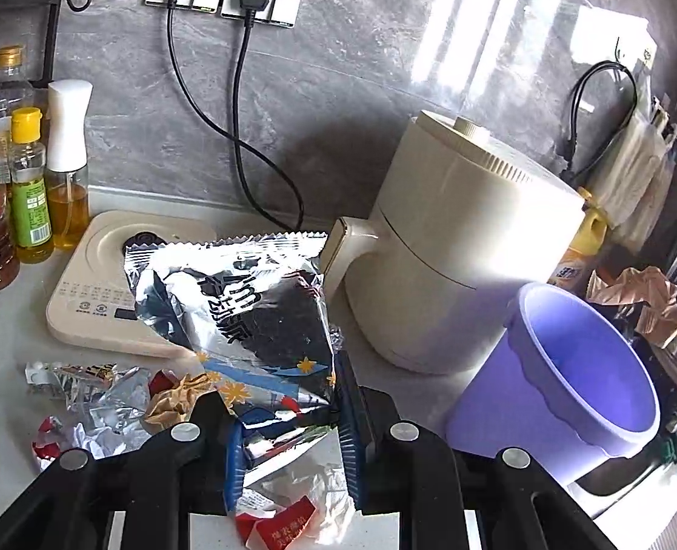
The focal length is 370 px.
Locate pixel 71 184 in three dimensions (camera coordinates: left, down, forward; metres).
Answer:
(0.306, -0.106, 0.342)

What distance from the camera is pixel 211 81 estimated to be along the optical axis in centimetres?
38.0

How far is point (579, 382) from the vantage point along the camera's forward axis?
1.147 feet

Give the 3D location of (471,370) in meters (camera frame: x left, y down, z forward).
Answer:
(-0.173, 0.122, 0.451)

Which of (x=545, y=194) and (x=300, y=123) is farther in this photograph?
(x=300, y=123)

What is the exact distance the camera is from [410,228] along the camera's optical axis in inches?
14.26

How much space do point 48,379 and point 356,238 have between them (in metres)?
0.32

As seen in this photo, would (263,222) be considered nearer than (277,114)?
No

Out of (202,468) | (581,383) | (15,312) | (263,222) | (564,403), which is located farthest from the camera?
(263,222)

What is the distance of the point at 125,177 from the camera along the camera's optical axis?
42.3cm

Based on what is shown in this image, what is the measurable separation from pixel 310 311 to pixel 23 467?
277 millimetres

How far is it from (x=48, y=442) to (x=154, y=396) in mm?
97

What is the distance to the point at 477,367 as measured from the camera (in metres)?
0.45

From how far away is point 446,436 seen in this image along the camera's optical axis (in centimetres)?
34.7

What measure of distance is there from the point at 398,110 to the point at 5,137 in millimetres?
475

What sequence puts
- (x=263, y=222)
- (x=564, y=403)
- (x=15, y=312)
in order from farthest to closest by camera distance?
1. (x=263, y=222)
2. (x=15, y=312)
3. (x=564, y=403)

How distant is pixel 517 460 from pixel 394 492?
0.089 feet

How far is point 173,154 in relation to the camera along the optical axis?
424 millimetres

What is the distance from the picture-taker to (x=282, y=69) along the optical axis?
0.39m

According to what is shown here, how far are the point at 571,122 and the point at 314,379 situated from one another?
643 millimetres

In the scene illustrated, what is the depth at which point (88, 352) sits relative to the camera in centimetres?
28.6

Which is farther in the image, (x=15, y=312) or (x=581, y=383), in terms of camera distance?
(x=581, y=383)

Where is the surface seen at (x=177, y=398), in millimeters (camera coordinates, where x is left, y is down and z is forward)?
(122, 97, 258)
